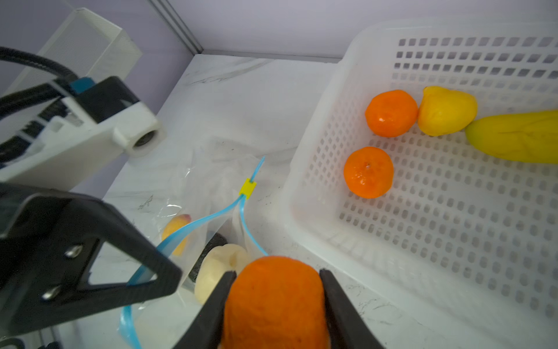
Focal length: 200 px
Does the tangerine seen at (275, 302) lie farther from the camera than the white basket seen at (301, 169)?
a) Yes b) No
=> b
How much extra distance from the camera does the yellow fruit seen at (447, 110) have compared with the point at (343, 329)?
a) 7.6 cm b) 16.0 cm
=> b
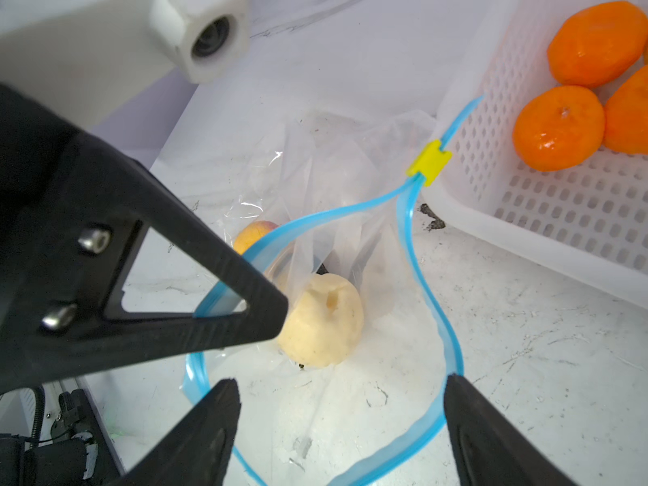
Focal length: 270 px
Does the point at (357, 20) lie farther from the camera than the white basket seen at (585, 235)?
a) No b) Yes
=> b
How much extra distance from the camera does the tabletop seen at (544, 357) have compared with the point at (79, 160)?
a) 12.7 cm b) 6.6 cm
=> a
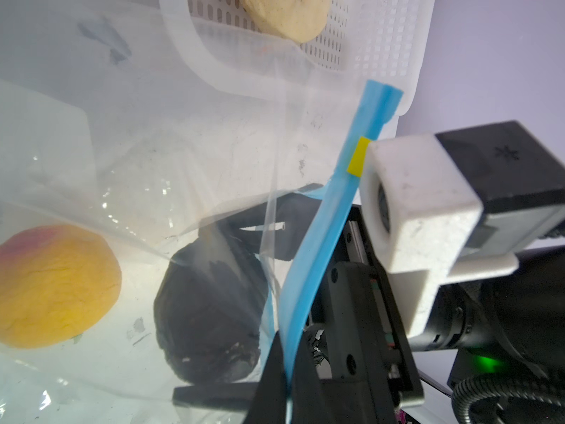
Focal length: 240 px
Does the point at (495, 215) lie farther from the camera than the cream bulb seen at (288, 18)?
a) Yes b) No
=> b
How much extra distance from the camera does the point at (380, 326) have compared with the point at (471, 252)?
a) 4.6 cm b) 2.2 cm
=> a
